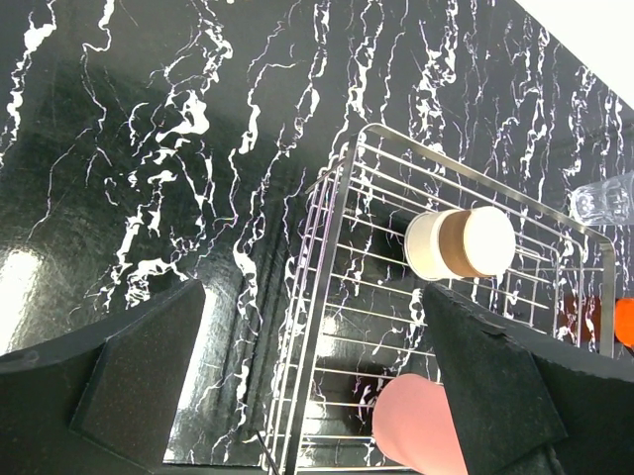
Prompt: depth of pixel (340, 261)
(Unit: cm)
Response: I'd say 41.0 cm.

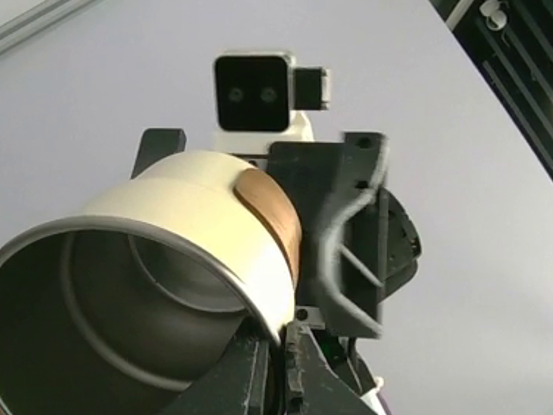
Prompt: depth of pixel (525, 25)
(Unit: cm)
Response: I'd say 323.5 cm.

